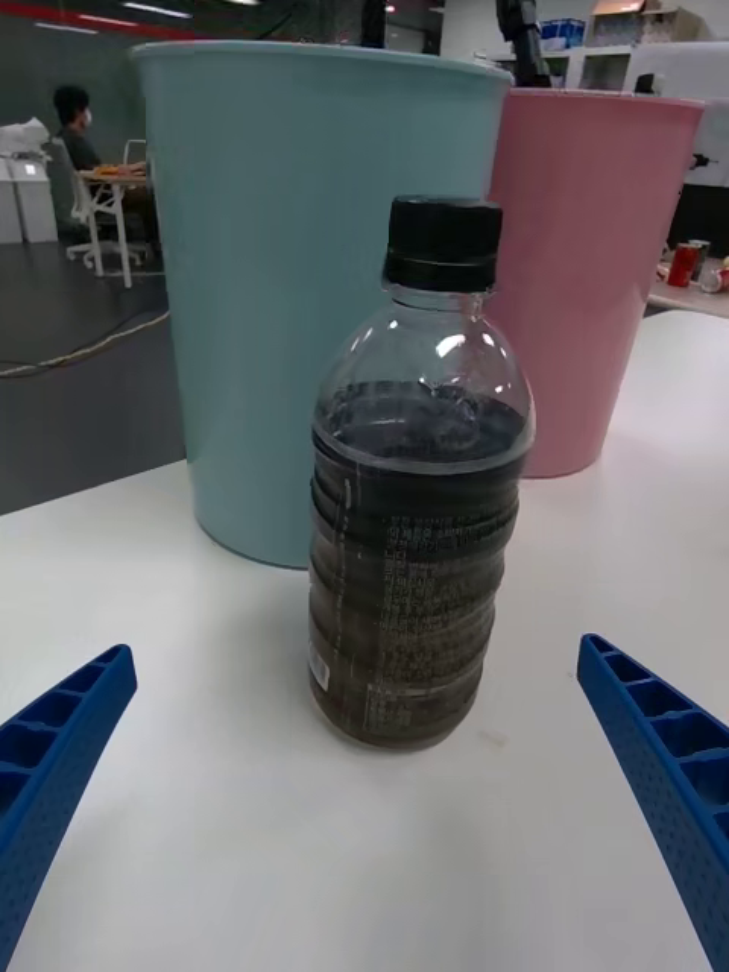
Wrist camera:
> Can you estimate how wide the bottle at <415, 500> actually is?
6.4 centimeters
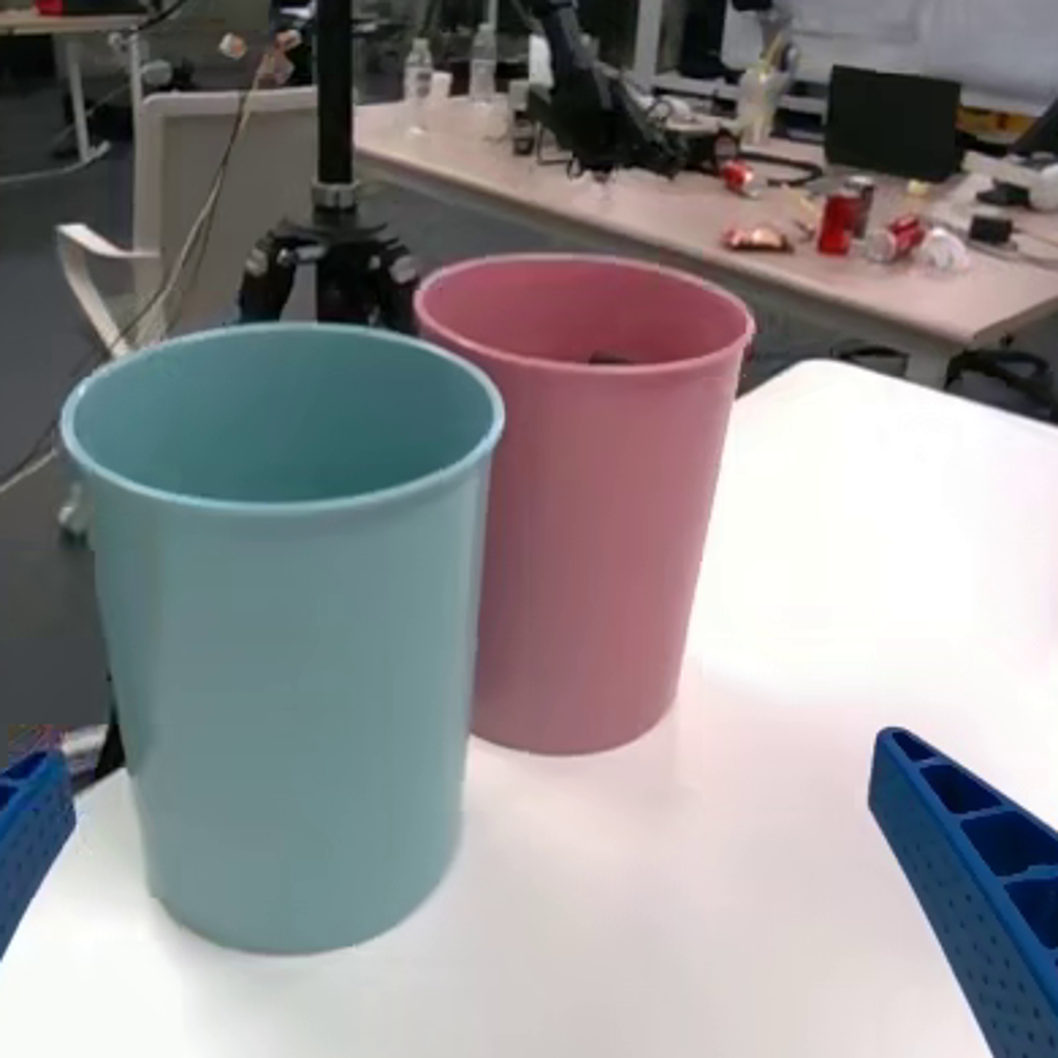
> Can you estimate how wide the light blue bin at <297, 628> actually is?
14.2 centimeters
